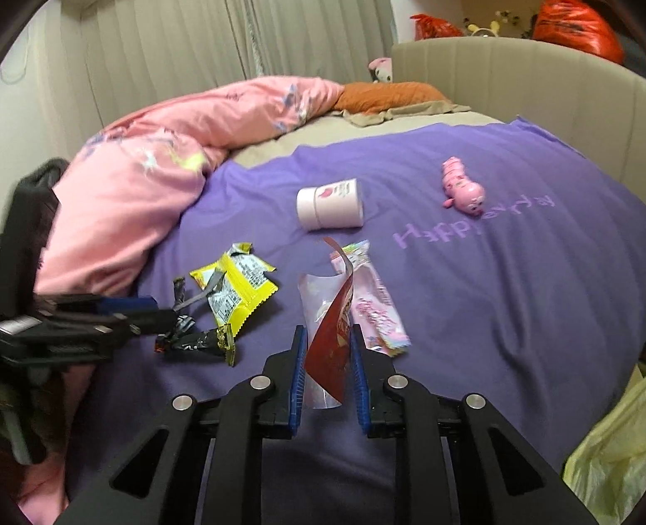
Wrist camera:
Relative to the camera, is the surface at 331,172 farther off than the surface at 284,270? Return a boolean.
True

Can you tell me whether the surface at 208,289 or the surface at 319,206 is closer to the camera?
The surface at 208,289

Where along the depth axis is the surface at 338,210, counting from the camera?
10.3 in

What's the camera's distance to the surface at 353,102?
28.8 in

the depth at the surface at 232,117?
21.5 in

